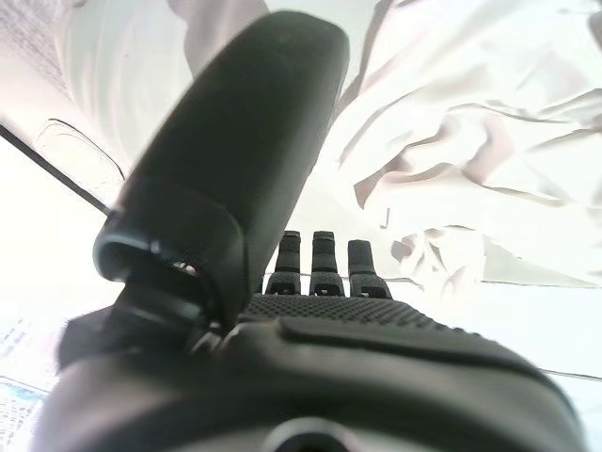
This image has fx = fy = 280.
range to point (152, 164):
2 in
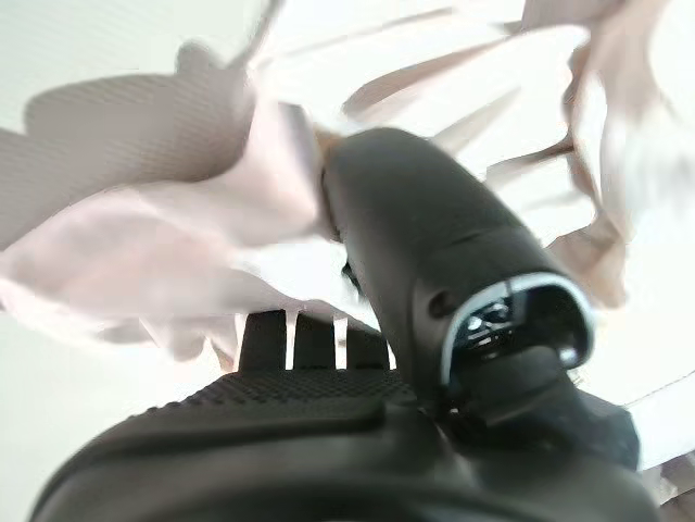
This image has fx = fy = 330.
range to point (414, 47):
5 in
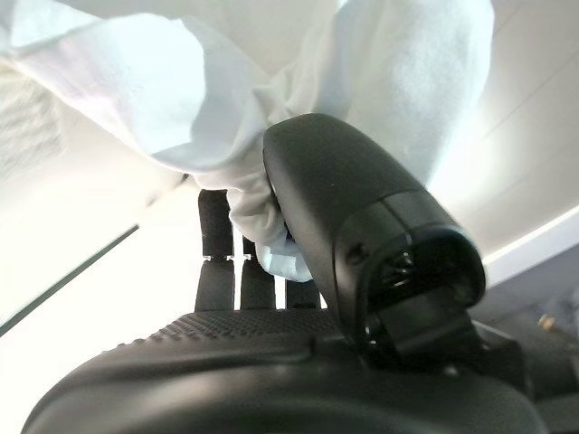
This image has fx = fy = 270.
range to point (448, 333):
2 in
